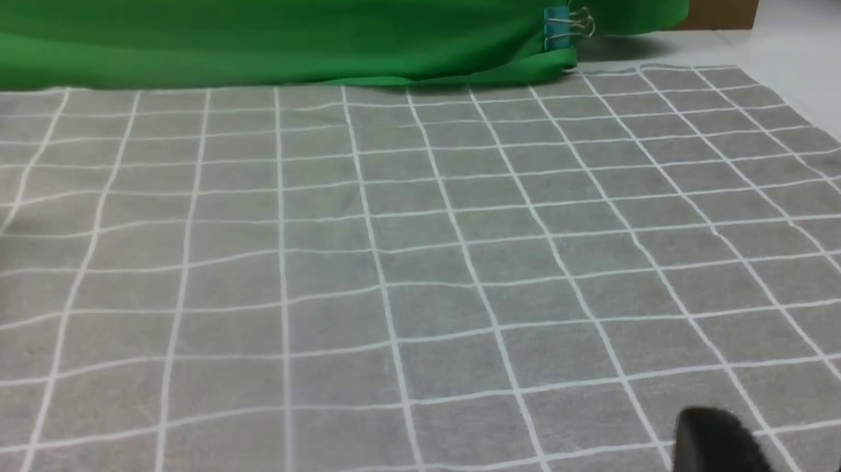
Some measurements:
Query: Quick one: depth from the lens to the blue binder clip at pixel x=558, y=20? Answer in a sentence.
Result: The blue binder clip at pixel x=558, y=20 is at a depth of 58.7 cm.
